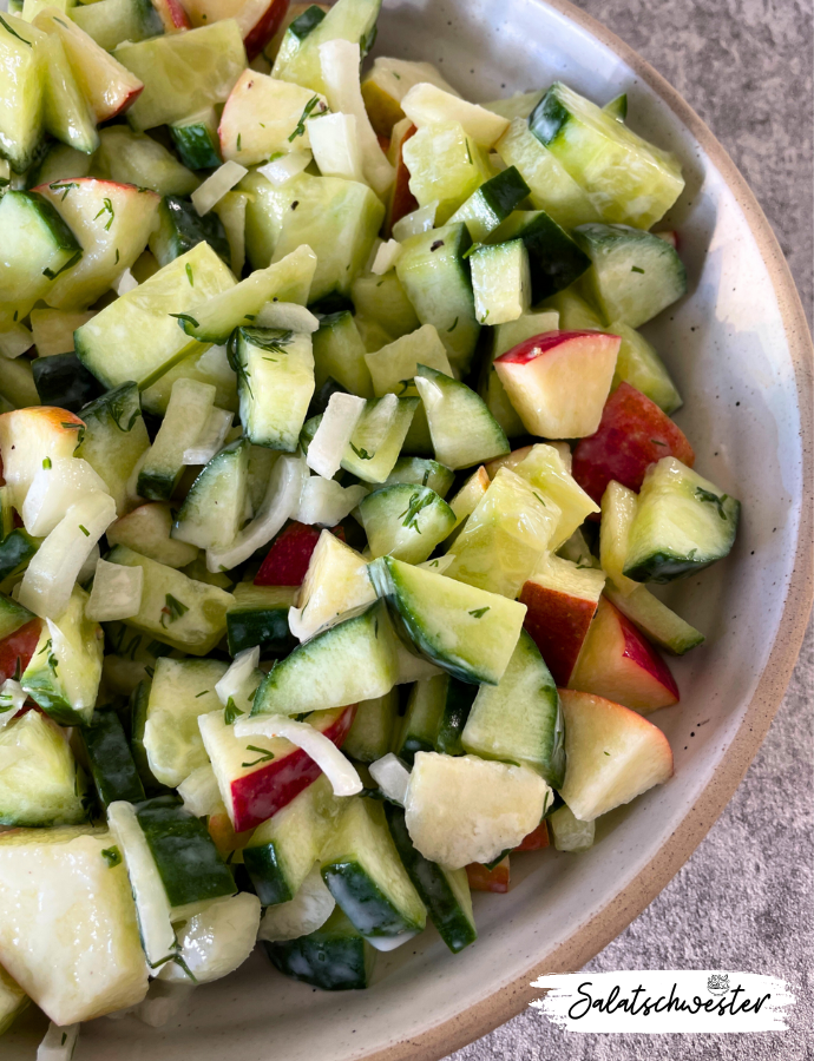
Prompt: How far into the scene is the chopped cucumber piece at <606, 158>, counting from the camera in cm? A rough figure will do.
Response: 21 cm

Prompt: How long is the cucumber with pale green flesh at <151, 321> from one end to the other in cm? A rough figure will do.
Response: 3 cm

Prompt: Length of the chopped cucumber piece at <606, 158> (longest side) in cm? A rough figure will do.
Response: 3 cm

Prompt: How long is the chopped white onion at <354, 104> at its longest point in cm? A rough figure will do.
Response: 3 cm

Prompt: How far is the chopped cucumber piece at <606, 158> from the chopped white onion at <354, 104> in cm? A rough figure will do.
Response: 5 cm

